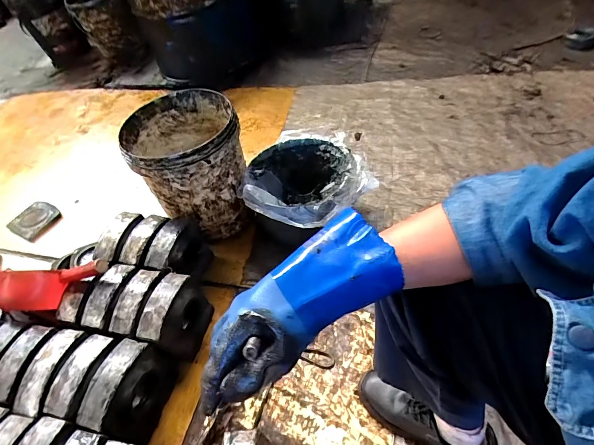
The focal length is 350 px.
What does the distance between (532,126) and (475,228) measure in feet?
2.961

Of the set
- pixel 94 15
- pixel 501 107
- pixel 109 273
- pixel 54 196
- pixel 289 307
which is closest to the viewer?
pixel 289 307

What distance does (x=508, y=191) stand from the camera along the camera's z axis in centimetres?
33.5

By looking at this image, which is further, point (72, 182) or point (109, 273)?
point (72, 182)

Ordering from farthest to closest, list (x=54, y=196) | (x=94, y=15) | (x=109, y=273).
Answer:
(x=94, y=15) → (x=54, y=196) → (x=109, y=273)

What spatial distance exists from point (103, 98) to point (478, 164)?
60.96 inches

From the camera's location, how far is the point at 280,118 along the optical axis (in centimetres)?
127.0

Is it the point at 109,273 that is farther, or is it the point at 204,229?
the point at 204,229

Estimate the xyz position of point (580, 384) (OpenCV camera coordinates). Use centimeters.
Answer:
(19.3, 11.0, 23.8)

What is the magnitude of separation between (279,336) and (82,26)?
198.0 centimetres

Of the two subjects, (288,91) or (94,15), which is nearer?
(288,91)

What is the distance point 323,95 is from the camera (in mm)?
1253

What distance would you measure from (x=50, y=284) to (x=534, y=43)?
1.549 metres

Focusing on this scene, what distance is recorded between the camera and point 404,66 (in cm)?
121.0

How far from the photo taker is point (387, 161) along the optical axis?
3.543 feet

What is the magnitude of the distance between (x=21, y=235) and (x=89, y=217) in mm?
205

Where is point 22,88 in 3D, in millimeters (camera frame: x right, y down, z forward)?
(-1488, -729, 1857)

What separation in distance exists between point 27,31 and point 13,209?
4.128 feet

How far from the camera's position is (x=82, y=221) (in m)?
1.147

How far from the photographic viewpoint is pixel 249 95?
1353 millimetres

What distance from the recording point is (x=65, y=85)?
71.14 inches

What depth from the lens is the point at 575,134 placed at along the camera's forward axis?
985mm

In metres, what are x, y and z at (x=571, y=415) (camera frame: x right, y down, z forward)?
(0.188, 0.133, 0.240)
